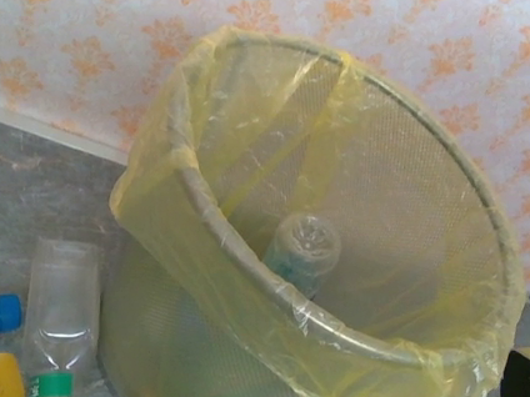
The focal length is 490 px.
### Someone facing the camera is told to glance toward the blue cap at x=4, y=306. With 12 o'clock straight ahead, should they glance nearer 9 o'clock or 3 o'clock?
3 o'clock

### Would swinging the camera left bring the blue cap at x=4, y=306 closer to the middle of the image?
Yes

